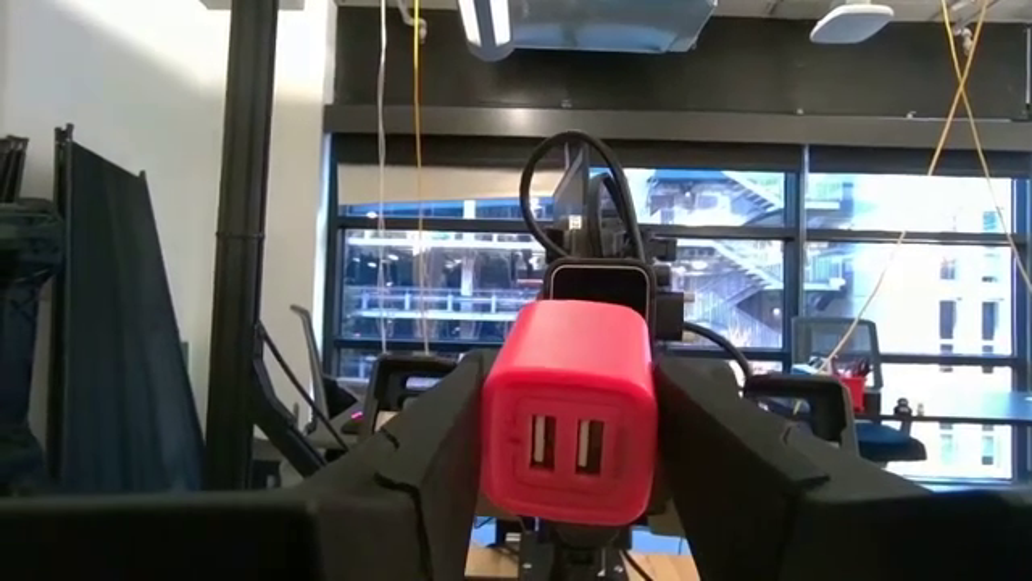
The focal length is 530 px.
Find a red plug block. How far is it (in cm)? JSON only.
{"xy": [568, 409], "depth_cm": 8.7}
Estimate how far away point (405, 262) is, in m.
3.427
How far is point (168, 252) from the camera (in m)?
2.830
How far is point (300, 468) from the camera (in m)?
0.519
